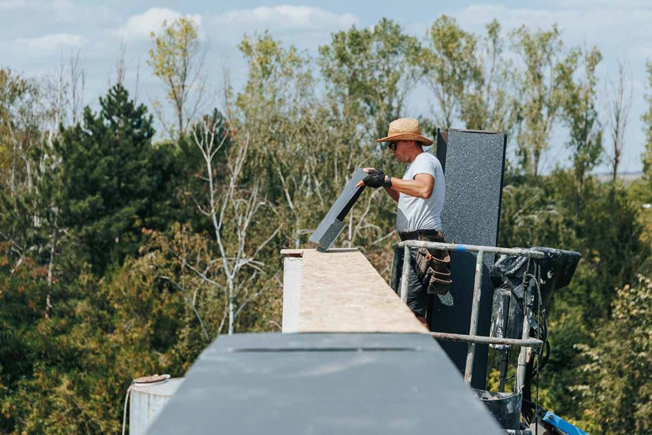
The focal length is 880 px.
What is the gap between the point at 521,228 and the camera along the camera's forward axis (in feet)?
120

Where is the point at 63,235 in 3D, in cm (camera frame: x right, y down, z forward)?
(-1071, 73, 3578)

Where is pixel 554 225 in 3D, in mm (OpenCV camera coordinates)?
(9386, 340, 36094)

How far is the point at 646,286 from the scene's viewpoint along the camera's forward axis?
2286 centimetres

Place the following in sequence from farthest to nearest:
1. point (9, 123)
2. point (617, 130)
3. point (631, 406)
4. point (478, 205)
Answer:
point (9, 123) → point (617, 130) → point (631, 406) → point (478, 205)

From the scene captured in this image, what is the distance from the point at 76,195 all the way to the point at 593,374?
67.6 feet

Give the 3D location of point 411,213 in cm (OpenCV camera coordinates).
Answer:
(53, -2, 550)

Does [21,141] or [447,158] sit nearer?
[447,158]

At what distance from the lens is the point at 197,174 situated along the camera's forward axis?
3394 cm

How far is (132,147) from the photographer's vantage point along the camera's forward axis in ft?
118

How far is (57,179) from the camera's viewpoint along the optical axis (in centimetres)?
3438

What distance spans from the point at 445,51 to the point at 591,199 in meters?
11.4

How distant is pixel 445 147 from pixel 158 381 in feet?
18.8

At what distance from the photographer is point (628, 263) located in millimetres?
30766

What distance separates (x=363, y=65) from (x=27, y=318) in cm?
1898

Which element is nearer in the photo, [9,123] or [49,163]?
[49,163]

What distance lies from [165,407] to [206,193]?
34739 millimetres

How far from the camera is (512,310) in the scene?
5.32 metres

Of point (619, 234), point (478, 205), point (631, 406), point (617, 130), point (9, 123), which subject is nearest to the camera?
point (478, 205)

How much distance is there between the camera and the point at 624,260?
30953 mm

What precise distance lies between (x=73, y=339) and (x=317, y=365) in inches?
1274

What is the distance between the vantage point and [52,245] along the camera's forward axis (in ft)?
117

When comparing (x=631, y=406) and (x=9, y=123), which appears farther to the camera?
(x=9, y=123)
